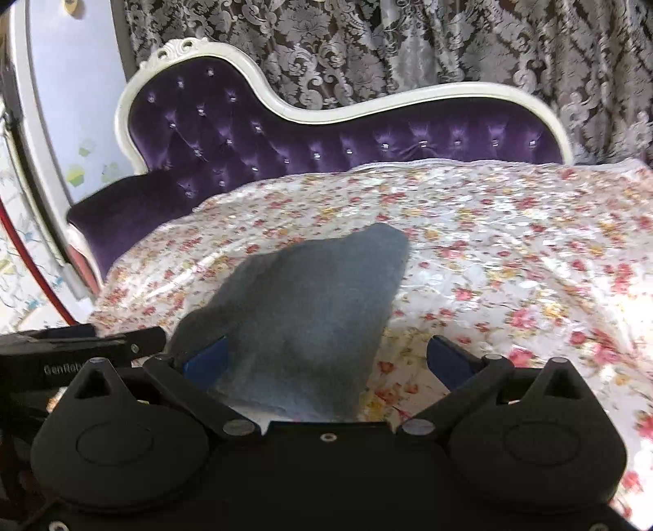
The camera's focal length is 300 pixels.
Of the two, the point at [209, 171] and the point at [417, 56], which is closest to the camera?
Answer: point at [417, 56]
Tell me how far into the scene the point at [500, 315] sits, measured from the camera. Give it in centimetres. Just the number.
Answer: 24.1
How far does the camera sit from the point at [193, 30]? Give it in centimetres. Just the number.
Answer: 67.3
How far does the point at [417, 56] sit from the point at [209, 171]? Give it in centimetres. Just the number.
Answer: 65.0
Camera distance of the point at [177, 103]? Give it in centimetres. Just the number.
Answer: 71.0
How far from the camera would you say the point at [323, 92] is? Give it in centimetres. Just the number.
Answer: 72.7
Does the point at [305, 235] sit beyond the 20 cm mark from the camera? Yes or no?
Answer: Yes.
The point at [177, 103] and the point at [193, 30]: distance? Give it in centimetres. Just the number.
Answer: 28.0
